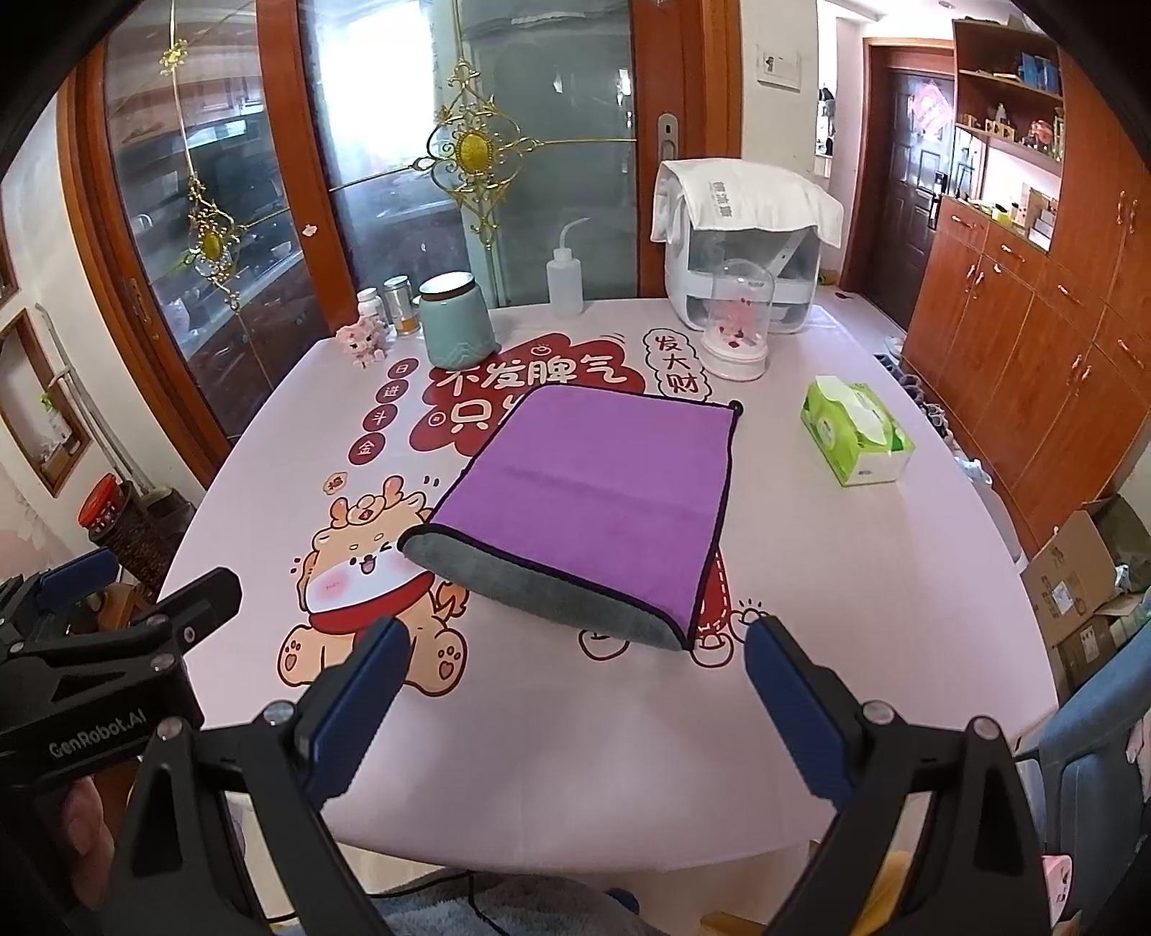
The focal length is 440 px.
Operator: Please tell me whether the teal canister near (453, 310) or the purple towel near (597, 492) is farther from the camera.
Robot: The teal canister.
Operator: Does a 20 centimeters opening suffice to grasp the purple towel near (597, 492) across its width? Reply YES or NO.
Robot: NO.
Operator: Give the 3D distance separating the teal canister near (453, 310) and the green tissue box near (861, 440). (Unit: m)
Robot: ~0.577 meters.
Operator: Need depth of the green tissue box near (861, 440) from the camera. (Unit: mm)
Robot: ~426 millimeters.
